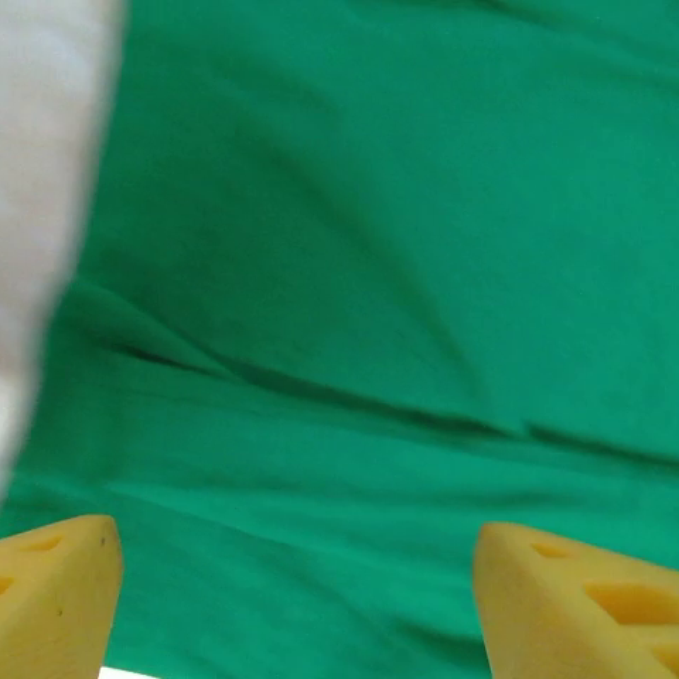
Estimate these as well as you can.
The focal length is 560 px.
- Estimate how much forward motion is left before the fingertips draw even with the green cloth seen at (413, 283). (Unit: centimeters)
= 10.2
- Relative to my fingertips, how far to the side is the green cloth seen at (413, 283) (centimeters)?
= 3.7 right
